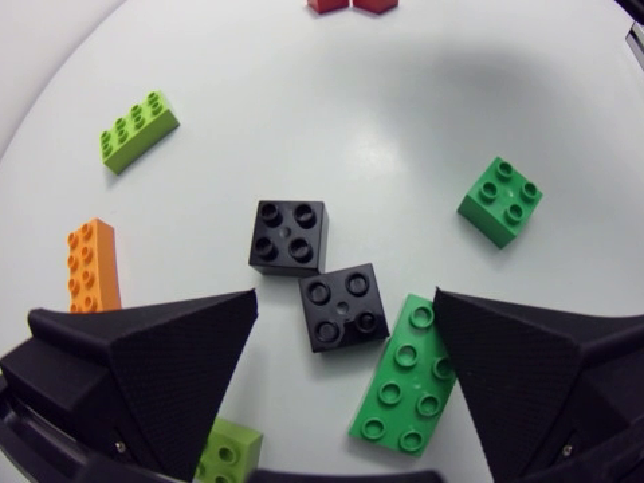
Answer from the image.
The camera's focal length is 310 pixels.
When the lime green brick near <138, 129> and the orange brick near <91, 266> are compared by camera distance, the farther is the lime green brick.
From the camera's viewpoint, the closer of pixel <490, 230> and pixel <218, 383> is pixel <218, 383>.
Straight-line distance, the lime green brick near <138, 129> to pixel <490, 230>: 23 centimeters.
Checking pixel <299, 140> against pixel <403, 380>, the farther from the camera turns out to be pixel <299, 140>.
The estimated depth of pixel <293, 430> from the camera is 12 centimeters.
In this image, the depth of pixel <124, 153> is roughly 18 centimeters.
The camera is separated from pixel <250, 156> by 17 centimeters.
